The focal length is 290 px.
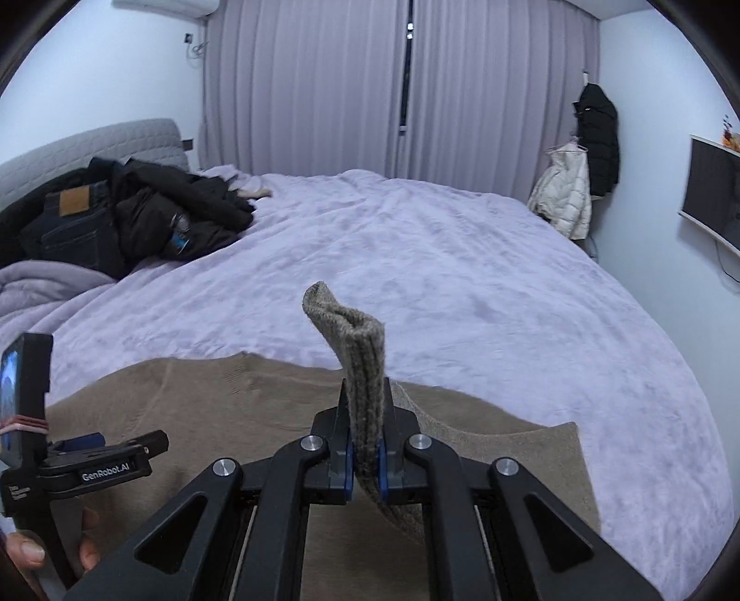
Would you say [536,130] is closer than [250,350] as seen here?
No

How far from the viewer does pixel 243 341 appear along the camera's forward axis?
1.187 feet

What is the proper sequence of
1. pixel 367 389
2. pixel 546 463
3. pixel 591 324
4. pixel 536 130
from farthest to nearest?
pixel 536 130
pixel 591 324
pixel 546 463
pixel 367 389

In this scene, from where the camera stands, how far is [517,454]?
0.225 meters

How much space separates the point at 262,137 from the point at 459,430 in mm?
1982

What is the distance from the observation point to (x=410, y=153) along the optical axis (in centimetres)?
151.7

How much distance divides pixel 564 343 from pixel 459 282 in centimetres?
22.0

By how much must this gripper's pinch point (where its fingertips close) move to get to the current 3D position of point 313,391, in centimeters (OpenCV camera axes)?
(-5.5, 4.7, 17.5)

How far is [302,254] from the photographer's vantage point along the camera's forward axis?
1.840 feet

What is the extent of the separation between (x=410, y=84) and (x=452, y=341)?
1.662 meters

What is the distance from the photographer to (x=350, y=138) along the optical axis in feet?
4.956

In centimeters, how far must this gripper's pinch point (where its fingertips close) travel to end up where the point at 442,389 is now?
19.6

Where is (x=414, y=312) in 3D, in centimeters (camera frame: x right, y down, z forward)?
(7.9, -0.6, 42.8)

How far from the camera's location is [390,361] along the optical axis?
350mm

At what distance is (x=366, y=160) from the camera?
5.186 feet

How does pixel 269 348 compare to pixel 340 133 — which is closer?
pixel 269 348

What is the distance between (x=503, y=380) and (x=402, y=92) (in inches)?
68.06

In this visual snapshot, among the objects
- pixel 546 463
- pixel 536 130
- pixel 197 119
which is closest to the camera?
pixel 546 463

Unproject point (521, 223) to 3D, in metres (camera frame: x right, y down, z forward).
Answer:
(0.584, -0.343, 0.892)

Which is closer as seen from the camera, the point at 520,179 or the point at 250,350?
the point at 250,350

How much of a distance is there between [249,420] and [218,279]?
330 millimetres

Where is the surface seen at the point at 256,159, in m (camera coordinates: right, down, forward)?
(-0.721, -1.070, 1.627)

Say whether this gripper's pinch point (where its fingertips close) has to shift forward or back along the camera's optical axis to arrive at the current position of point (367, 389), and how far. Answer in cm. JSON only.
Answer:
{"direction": "back", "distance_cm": 5.6}

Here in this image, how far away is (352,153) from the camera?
1.563m

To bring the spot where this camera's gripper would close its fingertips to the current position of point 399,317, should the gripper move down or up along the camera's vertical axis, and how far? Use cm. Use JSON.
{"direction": "up", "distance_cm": 3.4}

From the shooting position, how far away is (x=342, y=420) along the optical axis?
8.9 centimetres

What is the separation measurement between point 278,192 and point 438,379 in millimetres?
1050
